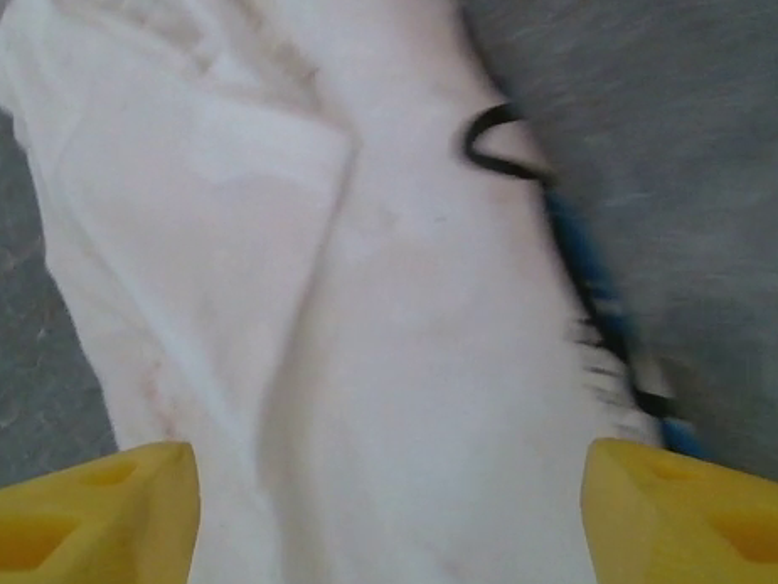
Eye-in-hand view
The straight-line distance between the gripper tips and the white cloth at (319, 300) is 5.6 inches.
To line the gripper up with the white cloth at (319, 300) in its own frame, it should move 1.0 inches to the left and 2.1 inches down.
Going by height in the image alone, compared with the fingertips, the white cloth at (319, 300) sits higher.
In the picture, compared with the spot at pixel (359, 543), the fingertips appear higher.
